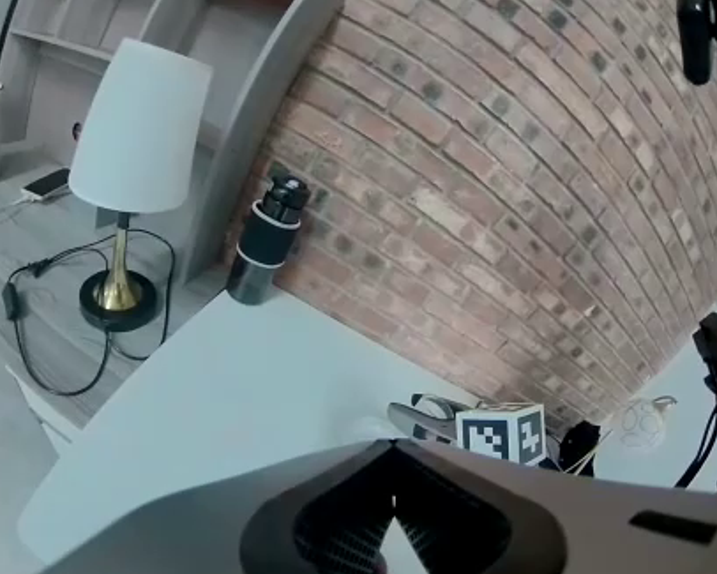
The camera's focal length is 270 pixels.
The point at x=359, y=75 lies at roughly 42.9 centimetres from the camera.
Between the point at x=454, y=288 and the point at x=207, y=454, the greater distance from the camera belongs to the point at x=454, y=288.
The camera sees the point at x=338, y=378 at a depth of 49.9 centimetres.
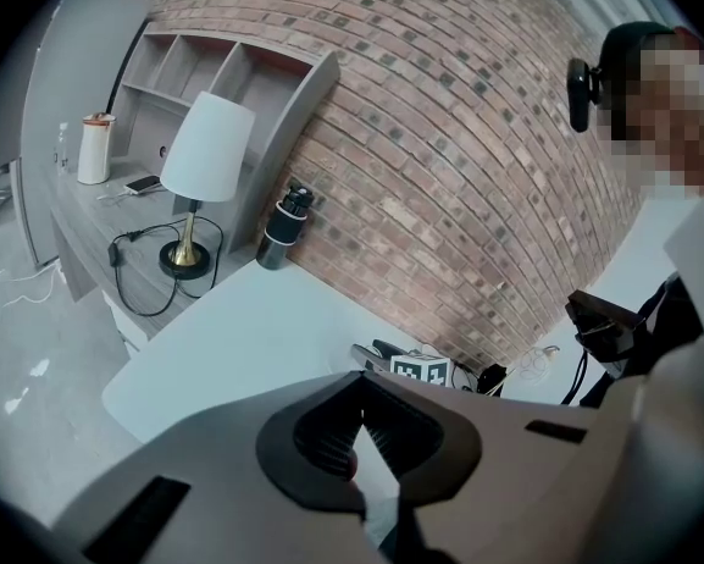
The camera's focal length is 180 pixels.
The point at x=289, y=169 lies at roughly 50.0 centimetres from the camera.
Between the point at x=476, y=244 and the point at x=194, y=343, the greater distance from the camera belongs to the point at x=476, y=244.
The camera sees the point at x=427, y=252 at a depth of 57.1 centimetres.
